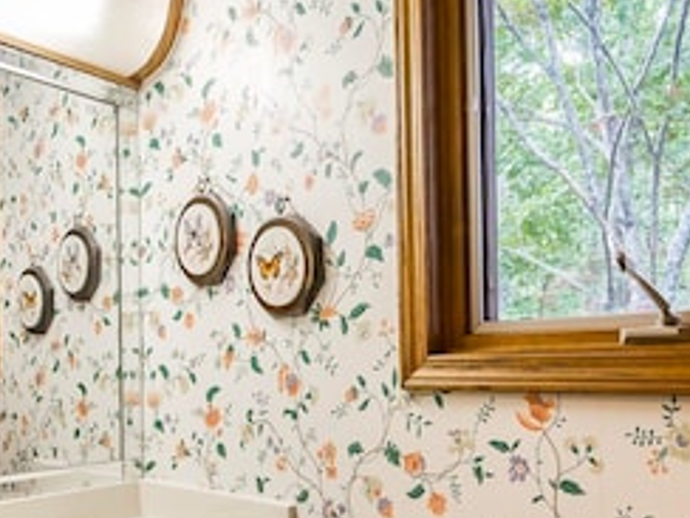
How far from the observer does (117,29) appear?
160cm

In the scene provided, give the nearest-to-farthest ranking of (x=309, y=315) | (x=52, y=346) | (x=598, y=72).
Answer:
1. (x=598, y=72)
2. (x=309, y=315)
3. (x=52, y=346)

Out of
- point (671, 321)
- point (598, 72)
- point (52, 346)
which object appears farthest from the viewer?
point (52, 346)

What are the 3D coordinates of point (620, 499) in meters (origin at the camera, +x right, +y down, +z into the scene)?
(0.38, 0.33, 0.83)

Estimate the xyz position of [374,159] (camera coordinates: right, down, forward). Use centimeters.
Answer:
(6, -16, 119)

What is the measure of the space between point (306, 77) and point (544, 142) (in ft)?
1.55

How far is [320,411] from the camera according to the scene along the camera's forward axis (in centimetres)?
122

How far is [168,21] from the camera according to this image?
1611mm

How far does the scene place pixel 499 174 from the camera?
1.13 meters

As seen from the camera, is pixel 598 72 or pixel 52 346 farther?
pixel 52 346

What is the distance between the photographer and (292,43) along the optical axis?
136 centimetres

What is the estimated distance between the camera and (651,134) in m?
0.97

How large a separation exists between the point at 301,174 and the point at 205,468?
2.13 feet

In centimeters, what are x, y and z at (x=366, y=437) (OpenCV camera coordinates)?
(4, 32, 114)

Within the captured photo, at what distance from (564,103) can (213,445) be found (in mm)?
955

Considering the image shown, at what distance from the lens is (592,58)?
3.45 feet

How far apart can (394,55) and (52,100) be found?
2.77 ft

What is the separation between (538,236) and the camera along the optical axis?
107cm

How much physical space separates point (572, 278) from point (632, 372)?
0.21 m

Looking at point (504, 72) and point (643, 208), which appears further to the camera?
point (504, 72)

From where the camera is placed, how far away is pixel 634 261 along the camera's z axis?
0.95 meters

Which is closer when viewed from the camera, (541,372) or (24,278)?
(541,372)

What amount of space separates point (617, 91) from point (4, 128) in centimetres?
126
